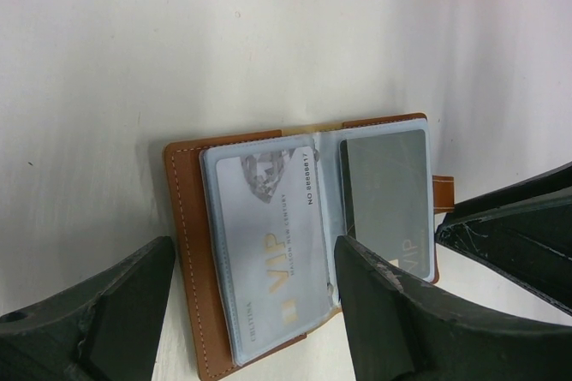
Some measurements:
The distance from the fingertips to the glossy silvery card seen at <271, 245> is 0.015 m.
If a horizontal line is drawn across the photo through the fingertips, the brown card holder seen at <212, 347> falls below it.
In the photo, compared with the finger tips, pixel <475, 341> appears lower.
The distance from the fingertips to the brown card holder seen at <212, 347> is 0.047 m.
